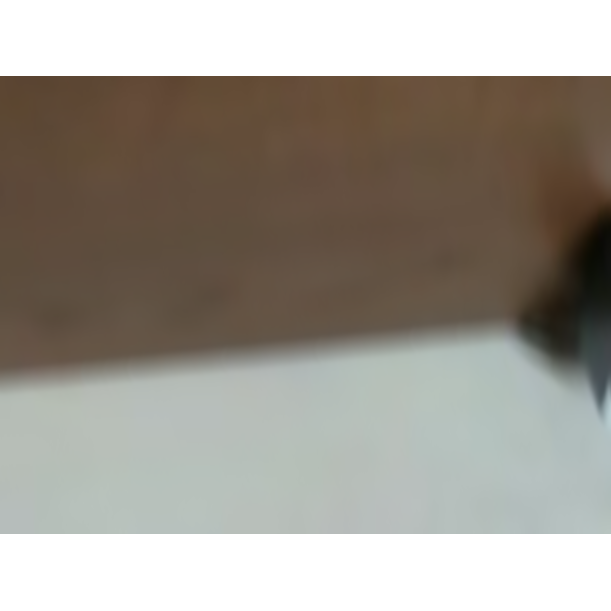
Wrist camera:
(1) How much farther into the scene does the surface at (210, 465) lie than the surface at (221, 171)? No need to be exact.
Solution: Around 15 centimeters
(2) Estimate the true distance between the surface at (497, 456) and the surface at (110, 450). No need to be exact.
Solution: Around 23 centimeters
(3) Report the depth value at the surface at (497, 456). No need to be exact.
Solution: Around 58 centimeters
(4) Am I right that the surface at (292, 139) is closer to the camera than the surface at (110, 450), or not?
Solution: Yes
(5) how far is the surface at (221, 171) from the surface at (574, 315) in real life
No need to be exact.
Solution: Around 28 centimeters
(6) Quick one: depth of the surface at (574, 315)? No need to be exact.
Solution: Around 60 centimeters
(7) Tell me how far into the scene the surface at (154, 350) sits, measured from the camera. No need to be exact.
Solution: Around 56 centimeters
